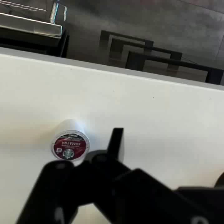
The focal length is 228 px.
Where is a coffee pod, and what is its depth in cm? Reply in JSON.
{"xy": [71, 144], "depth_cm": 31.0}
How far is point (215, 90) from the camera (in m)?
0.38
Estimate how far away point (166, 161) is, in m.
0.41
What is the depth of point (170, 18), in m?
1.14
